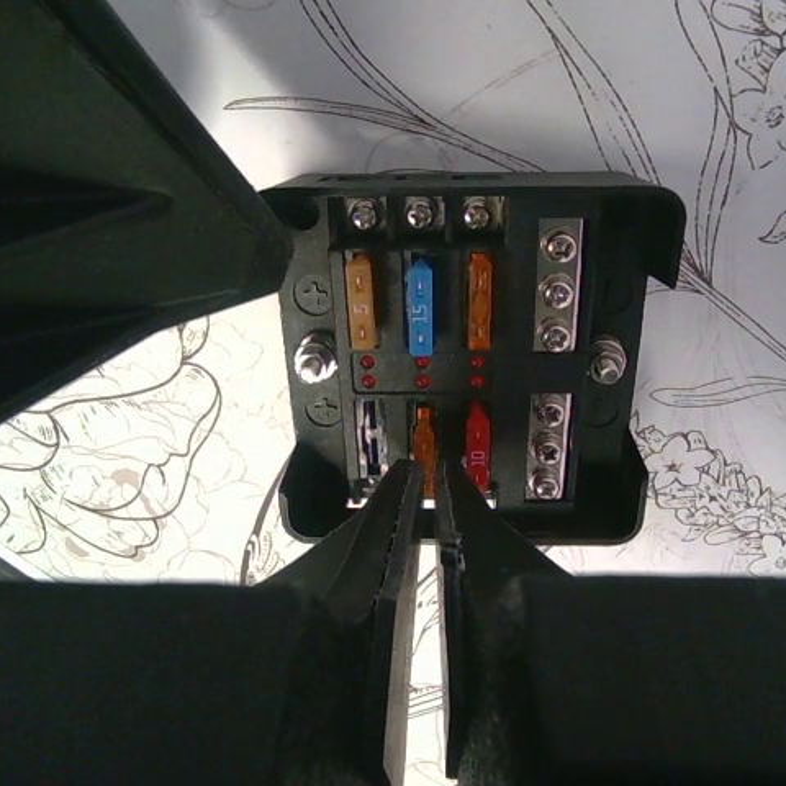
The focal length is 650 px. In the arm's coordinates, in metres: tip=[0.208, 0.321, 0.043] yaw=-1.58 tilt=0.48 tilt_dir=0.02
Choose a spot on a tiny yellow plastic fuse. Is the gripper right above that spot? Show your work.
Tiny yellow plastic fuse: at (423, 429)
Going straight down, the gripper lands at: (419, 411)
Error right in the image ≈ 0.003 m
Error up in the image ≈ 0.008 m, ignoring height (the point only appears below the landing spot because of the viewpoint)
Image right, in the arm's axes = (cos(yaw), sin(yaw)) = (cos(-1.58), sin(-1.58)) = (-0.009, -1.000)
Image up, in the arm's axes = (-sin(yaw), cos(yaw)) = (1.000, -0.009)
Move = error right · image right + error up · image up = 0.003 · (-0.009, -1.000) + 0.008 · (1.000, -0.009) = (0.008, -0.003) m
Target = tip + move = (0.208, 0.321) + (0.008, -0.003) = (0.216, 0.318) m
Length of the move = √(0.008² + (-0.003)²) = 0.009 m
Lined up (within 0.02 m)? 0.009 < 0.02, so yes
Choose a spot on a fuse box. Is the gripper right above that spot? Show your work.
Fuse box: at (462, 310)
Going straight down, the gripper lands at: (419, 411)
Error right in the image ≈ 0.012 m
Error up in the image ≈ 0.037 m
Image right, in the arm's axes = (cos(yaw), sin(yaw)) = (cos(-1.58), sin(-1.58)) = (-0.009, -1.000)
Image up, in the arm's axes = (-sin(yaw), cos(yaw)) = (1.000, -0.009)
Move = error right · image right + error up · image up = 0.012 · (-0.009, -1.000) + 0.037 · (1.000, -0.009) = (0.037, -0.012) m
Target = tip + move = (0.208, 0.321) + (0.037, -0.012) = (0.245, 0.309) m
Length of the move = √(0.037² + (-0.012)²) = 0.039 m
Lined up (within 0.02 m)? 0.039 ≥ 0.02, so no
